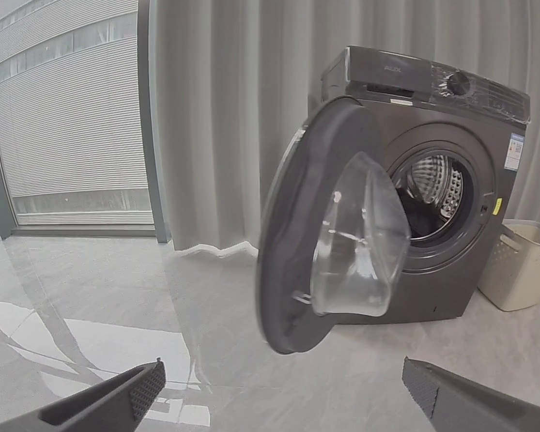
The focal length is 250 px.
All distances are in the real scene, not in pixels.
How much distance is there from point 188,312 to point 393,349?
2.437 ft

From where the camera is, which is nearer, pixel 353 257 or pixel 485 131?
pixel 353 257

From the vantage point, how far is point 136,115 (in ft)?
4.047

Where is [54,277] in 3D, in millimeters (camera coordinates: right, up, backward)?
(-1120, -293, -1036)

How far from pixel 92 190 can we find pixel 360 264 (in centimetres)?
170.0

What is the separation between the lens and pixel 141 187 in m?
1.411

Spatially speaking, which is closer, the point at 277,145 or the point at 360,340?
the point at 360,340

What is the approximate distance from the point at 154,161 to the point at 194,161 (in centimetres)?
23.7

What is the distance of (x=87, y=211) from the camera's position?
59.00 inches

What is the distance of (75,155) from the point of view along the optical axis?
1.333 m

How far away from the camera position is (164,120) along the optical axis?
3.400 feet

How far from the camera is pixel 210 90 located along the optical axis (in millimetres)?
988

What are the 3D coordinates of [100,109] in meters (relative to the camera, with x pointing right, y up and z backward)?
(-0.962, 0.621, -1.221)

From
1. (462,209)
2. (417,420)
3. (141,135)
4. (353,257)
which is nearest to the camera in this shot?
(353,257)

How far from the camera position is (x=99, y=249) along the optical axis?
1.317 m

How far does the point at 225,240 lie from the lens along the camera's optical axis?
126.9 centimetres

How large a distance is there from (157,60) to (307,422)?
1361 millimetres

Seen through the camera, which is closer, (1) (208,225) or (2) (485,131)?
(2) (485,131)

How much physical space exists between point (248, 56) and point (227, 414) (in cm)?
124.8

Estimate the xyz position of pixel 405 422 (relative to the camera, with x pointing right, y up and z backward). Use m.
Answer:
(0.349, -0.525, -0.464)

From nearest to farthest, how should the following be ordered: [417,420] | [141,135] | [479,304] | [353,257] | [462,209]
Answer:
[353,257]
[417,420]
[462,209]
[479,304]
[141,135]

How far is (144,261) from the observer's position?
1.212 meters

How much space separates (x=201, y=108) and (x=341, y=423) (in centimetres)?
122.0
